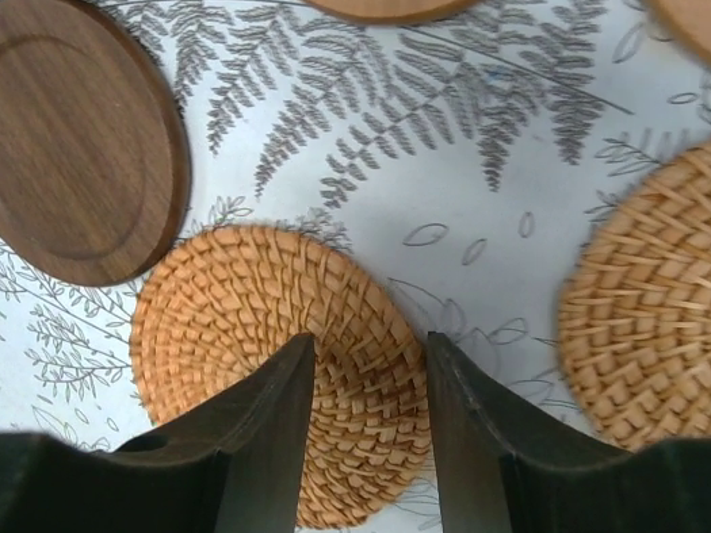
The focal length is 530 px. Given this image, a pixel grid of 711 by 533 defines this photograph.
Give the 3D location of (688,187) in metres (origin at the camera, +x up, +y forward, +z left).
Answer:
(0.017, 0.113, -0.073)

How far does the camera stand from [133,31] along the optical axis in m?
0.155

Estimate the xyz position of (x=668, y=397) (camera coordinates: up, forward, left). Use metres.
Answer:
(-0.032, 0.127, -0.077)

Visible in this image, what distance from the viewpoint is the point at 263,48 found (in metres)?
0.143

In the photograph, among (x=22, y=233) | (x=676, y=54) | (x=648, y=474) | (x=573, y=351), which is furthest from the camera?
(x=22, y=233)

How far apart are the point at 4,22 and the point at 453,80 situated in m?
0.134

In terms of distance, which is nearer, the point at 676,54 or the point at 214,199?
the point at 676,54

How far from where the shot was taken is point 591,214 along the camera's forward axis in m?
0.126

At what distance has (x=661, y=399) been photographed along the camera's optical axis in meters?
0.129

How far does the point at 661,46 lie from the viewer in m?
0.111

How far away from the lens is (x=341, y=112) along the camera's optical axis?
0.140 meters

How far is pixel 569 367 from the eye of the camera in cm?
13.4

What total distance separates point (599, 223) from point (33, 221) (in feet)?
0.581

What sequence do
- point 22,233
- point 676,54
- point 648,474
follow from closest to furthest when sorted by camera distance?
point 648,474
point 676,54
point 22,233

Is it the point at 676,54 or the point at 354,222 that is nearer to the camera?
the point at 676,54

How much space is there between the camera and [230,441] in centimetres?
7.6

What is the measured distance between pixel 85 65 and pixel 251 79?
5.1cm

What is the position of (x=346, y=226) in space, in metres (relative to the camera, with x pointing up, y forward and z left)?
(0.011, 0.150, 0.003)

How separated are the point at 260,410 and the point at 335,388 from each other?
7.4 centimetres

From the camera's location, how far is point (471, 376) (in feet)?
0.348

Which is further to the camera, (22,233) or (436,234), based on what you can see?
(22,233)

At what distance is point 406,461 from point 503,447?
9.7 centimetres
